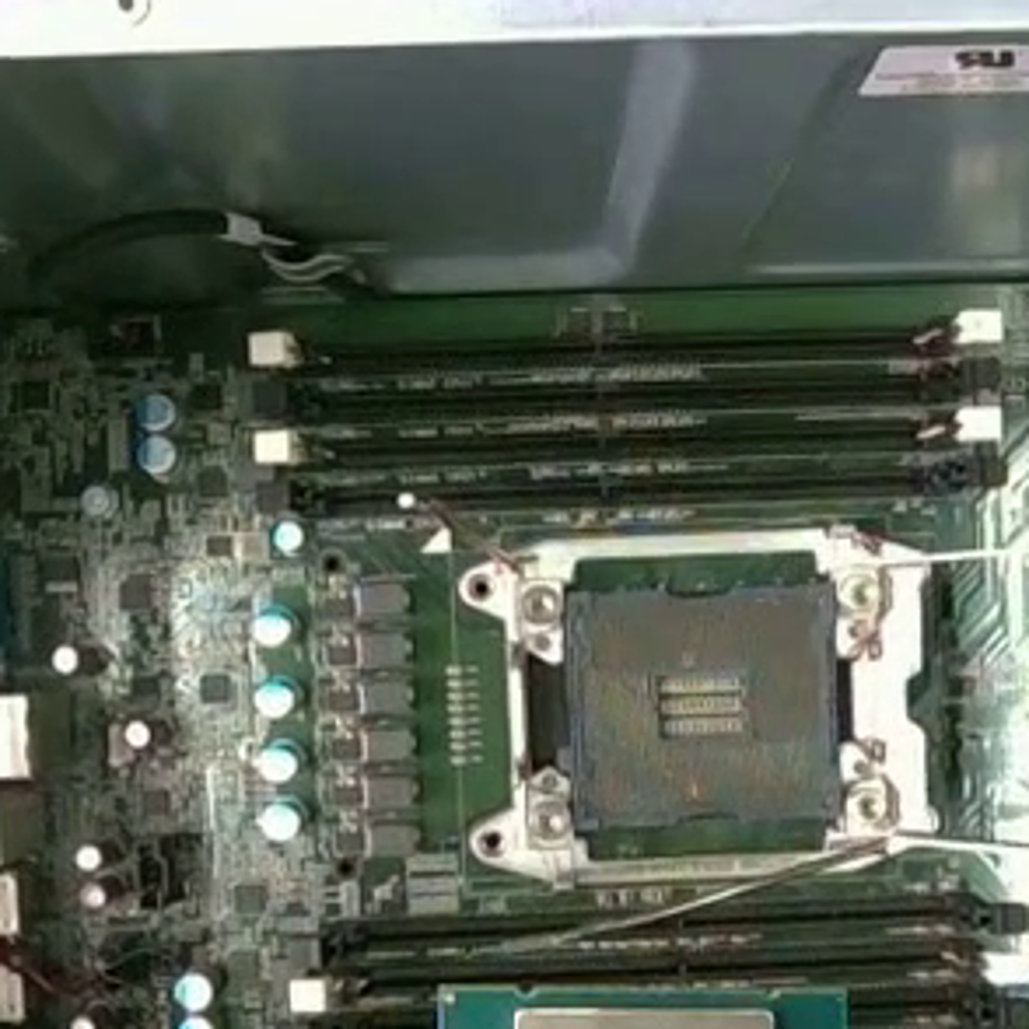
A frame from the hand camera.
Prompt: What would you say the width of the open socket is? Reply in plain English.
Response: That'd be about 0.086 m.

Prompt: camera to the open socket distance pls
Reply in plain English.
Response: It's 0.304 m away.

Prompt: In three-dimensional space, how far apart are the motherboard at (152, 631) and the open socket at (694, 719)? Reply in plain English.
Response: They're about 0.120 m apart.

